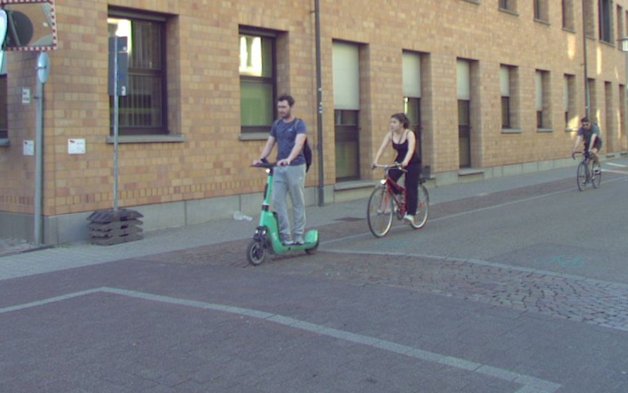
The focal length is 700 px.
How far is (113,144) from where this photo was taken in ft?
34.8

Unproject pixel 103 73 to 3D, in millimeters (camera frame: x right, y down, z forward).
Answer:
(-3227, -1838, 10463)

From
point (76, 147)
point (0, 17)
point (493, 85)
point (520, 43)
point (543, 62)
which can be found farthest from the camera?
point (543, 62)

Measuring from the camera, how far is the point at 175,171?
11741 millimetres

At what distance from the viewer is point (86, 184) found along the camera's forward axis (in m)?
10.3

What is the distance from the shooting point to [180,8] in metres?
11.7

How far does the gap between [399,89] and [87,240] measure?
958 centimetres

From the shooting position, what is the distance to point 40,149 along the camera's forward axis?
9.77 metres

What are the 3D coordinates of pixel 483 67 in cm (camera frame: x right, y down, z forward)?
(504, -378, 2137)

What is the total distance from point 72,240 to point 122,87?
232 cm

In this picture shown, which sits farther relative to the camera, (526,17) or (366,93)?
(526,17)

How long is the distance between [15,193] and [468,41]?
1420cm

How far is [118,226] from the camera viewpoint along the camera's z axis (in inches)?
397

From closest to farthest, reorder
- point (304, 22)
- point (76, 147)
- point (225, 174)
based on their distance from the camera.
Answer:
1. point (76, 147)
2. point (225, 174)
3. point (304, 22)

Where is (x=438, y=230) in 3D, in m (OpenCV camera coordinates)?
(1.84, 0.47, 10.86)

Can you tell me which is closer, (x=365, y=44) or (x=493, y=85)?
(x=365, y=44)

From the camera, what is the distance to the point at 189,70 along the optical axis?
11894 millimetres

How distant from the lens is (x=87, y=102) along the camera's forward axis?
10.3 metres

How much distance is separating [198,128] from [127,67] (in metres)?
2.33

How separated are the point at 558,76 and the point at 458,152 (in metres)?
8.71

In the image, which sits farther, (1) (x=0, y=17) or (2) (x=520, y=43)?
(2) (x=520, y=43)

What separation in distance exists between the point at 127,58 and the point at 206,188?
3.08m

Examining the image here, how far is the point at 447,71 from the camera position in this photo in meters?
19.6
